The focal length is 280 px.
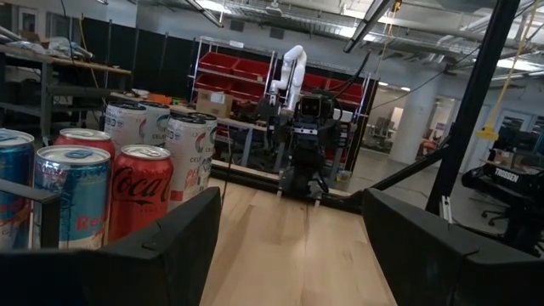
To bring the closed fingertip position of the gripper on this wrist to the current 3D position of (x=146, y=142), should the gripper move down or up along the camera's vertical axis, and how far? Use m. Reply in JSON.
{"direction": "up", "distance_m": 0.043}

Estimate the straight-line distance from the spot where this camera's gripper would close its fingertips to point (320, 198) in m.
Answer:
0.658

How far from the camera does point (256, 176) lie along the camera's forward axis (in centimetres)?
84.8

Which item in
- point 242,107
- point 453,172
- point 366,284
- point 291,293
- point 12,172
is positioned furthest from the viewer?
point 242,107

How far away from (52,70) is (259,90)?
251.6 centimetres

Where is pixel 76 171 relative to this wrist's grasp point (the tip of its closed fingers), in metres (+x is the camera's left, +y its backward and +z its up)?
(0.169, -0.110, 0.007)

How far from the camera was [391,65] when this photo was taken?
4763 mm

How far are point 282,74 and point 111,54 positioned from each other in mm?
2899

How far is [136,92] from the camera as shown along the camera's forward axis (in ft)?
11.729

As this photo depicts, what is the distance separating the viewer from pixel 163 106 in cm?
50.8

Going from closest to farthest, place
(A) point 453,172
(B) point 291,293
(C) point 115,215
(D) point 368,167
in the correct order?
(C) point 115,215, (B) point 291,293, (A) point 453,172, (D) point 368,167

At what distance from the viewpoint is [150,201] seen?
311mm

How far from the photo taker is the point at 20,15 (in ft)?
12.935

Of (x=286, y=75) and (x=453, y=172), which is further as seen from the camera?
(x=286, y=75)

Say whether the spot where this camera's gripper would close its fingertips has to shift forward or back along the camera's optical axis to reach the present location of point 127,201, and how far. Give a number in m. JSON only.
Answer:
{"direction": "forward", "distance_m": 0.194}

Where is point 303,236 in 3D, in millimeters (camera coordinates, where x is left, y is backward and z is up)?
(-61, -563, -165)

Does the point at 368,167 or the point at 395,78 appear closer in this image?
the point at 368,167

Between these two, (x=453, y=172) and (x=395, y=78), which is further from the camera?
(x=395, y=78)

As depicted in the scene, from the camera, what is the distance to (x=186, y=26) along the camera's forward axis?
4790 millimetres

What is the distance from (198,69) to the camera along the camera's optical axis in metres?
3.950

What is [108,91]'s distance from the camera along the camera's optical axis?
380.5 centimetres

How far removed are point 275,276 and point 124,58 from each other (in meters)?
4.612

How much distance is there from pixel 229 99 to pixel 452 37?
3.829 meters

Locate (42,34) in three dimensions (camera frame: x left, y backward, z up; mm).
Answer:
(3419, -4015, 1791)

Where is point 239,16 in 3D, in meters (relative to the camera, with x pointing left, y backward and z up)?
(0.603, -4.754, 2.419)

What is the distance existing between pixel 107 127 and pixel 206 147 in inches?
5.77

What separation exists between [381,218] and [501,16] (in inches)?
30.20
